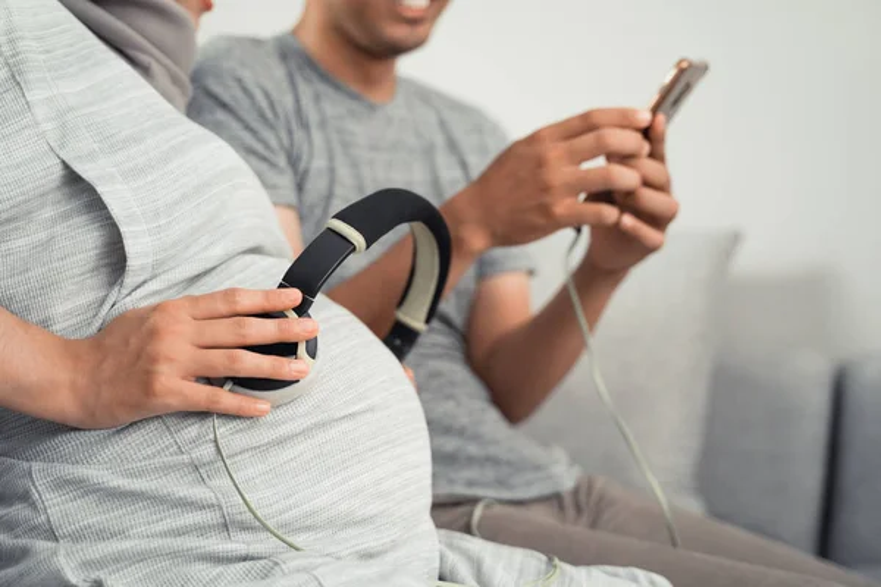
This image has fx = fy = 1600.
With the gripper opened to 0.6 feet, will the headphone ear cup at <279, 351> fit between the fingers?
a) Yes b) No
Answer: a
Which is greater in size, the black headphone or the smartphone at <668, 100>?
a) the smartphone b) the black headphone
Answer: b
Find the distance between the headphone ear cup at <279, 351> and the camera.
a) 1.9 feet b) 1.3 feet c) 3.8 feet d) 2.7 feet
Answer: c
